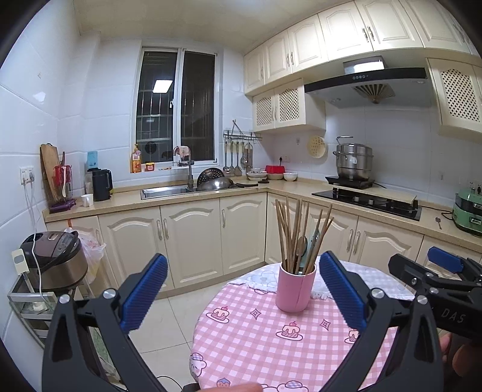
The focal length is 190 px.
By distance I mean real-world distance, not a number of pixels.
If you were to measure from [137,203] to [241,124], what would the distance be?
138.7 cm

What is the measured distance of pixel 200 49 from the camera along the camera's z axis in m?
1.49

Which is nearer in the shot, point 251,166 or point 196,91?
point 196,91

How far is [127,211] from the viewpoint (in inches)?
38.69

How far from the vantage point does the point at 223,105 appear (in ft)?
5.74

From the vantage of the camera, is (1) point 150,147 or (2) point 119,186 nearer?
(2) point 119,186

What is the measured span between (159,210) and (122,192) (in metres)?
0.61

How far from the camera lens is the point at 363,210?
83.5 centimetres

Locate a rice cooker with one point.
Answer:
[57, 259]

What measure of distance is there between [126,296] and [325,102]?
1892 millimetres

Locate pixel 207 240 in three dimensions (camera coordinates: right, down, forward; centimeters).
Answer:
(-25.9, 28.2, 132.0)

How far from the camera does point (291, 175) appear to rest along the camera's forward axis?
1.90 metres

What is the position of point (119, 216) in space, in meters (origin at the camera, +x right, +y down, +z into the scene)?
(-0.759, 0.089, 0.955)

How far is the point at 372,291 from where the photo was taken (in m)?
0.07

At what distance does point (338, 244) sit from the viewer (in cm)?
99.7

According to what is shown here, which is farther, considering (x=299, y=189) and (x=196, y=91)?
(x=196, y=91)

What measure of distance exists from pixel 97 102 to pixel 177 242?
140.2cm

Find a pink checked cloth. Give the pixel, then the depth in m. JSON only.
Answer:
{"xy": [256, 341], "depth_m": 0.283}

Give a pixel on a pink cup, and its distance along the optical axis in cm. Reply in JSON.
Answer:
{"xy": [295, 287], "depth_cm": 33.9}

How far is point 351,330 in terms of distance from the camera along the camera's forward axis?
0.883ft
